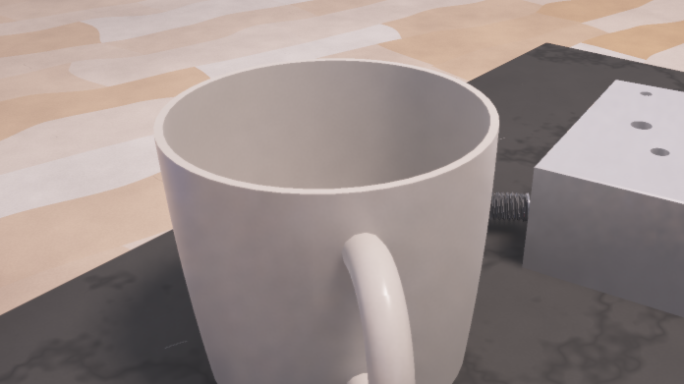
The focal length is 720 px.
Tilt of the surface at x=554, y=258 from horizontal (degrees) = 90°
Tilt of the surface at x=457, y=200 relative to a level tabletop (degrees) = 90°
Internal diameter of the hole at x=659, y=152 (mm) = 7 mm
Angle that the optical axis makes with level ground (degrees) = 29°
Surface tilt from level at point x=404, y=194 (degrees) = 90°
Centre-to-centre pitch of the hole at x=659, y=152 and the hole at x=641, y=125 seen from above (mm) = 24 mm
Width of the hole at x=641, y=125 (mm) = 8 mm
